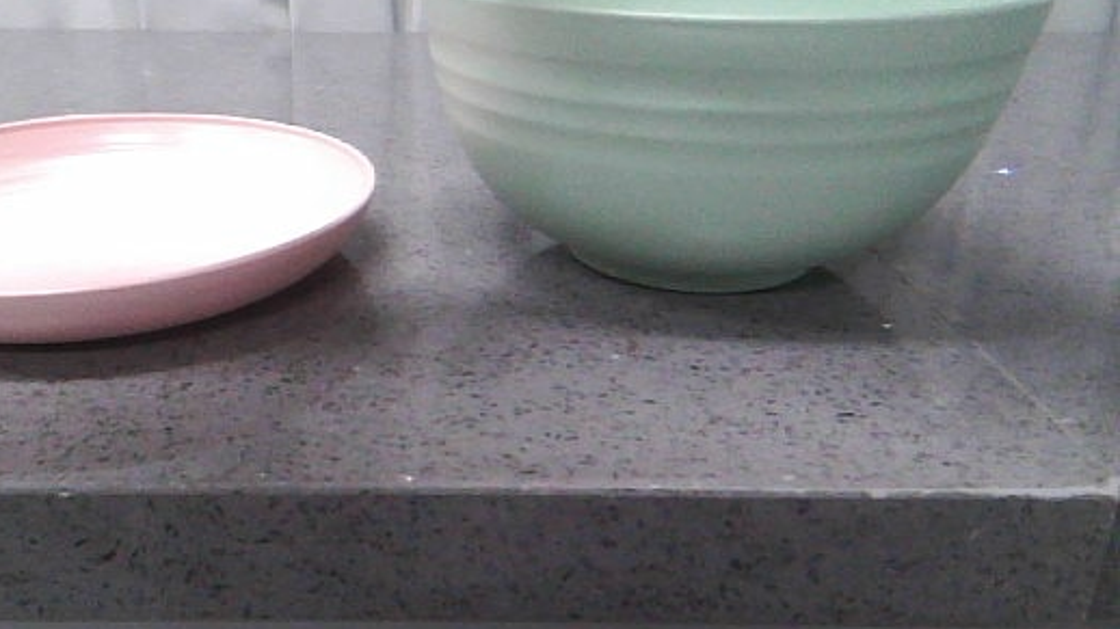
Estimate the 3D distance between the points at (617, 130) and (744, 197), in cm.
4.0
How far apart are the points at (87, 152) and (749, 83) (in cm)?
29.2
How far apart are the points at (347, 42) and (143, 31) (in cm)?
16.1
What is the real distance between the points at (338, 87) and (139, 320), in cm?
58.5
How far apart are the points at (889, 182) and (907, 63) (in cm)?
3.7
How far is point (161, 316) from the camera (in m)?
0.298
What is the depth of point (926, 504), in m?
0.250
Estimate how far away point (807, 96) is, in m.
0.275
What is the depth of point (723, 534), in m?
0.254
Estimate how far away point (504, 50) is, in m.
0.300
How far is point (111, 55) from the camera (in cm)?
84.9
